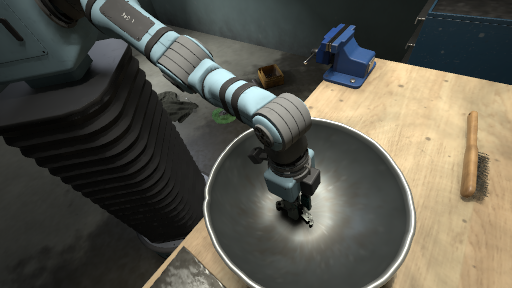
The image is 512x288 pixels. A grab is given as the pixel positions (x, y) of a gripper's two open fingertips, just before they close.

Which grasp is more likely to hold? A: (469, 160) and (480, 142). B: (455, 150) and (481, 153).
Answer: B

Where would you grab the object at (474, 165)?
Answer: [[451, 149], [499, 163]]

